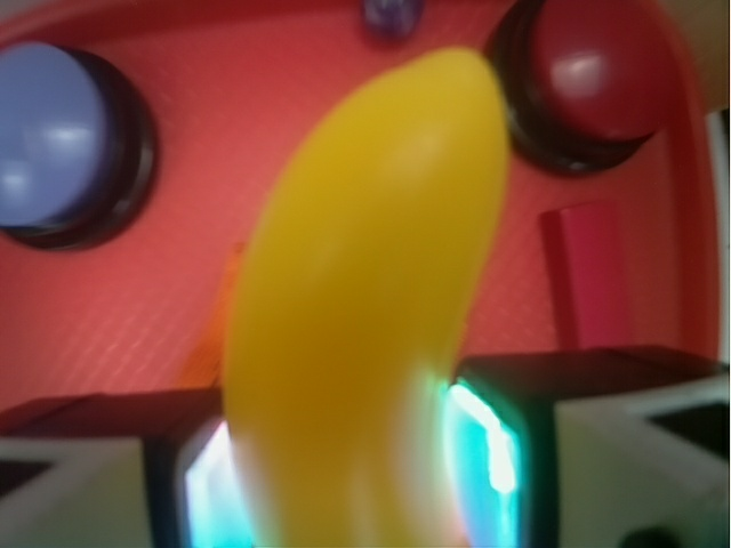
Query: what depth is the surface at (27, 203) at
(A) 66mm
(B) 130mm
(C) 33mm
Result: (B) 130mm
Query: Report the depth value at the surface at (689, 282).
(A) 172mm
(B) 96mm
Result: (A) 172mm
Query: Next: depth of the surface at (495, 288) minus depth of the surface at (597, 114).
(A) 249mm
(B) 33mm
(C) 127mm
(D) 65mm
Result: (B) 33mm
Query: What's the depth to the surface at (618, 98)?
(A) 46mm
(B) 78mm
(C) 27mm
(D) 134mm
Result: (D) 134mm
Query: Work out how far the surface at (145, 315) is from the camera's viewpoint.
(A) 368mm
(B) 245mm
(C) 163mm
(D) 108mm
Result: (C) 163mm
